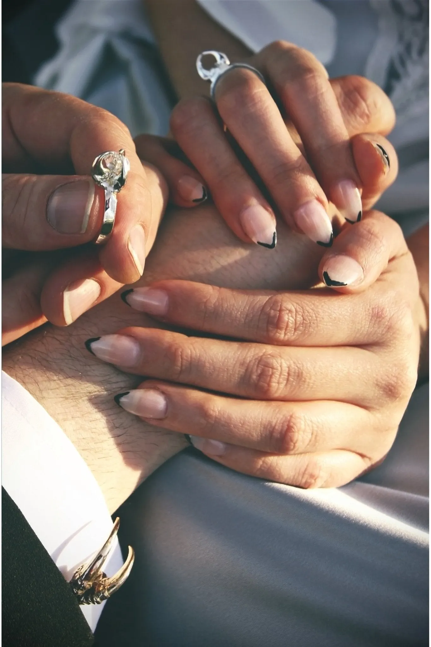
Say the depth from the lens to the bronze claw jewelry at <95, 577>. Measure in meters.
0.215 meters
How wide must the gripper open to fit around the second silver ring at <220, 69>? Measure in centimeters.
1.8 centimeters
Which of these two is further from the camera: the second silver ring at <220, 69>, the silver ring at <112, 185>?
the second silver ring
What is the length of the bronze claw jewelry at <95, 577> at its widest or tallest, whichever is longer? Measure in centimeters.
2.8 centimeters
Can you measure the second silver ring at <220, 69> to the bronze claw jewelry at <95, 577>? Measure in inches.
7.2 inches
